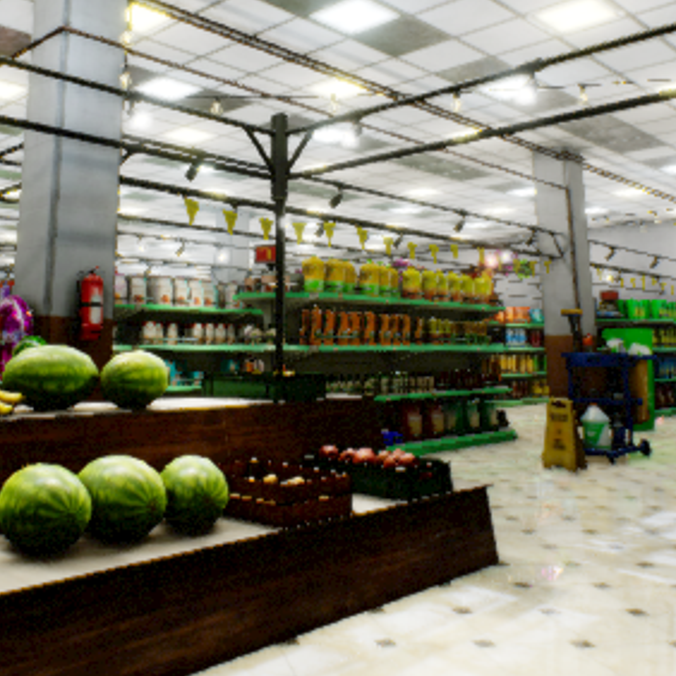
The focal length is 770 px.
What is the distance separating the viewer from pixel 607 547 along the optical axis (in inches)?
225

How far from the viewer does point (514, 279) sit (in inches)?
1034

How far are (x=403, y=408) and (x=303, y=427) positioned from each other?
5137 mm

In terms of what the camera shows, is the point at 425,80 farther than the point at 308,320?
Yes

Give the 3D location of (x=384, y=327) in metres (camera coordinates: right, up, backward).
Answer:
(0.56, 0.21, -10.01)

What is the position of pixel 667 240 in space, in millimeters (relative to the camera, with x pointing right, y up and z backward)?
(9498, 3015, -23058)

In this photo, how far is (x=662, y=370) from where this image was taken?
16.8 metres

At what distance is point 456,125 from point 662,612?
9.72m

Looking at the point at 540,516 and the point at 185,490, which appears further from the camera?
the point at 540,516

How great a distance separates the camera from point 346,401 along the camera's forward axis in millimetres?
5648

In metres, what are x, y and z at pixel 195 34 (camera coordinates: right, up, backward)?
(-1.72, 3.64, -8.60)

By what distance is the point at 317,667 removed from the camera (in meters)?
3.55

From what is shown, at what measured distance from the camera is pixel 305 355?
905 cm

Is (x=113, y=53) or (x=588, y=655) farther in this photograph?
(x=113, y=53)

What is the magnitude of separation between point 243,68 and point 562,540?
690cm

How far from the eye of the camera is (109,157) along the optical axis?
685 cm

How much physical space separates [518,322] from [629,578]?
15.1m

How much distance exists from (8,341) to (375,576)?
369cm

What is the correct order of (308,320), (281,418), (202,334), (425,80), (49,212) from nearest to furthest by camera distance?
1. (281,418)
2. (49,212)
3. (308,320)
4. (425,80)
5. (202,334)

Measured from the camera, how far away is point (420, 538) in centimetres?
469

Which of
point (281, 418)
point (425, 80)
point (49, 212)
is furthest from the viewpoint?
point (425, 80)

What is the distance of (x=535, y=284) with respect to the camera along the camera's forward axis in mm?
25241

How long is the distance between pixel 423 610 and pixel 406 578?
25cm
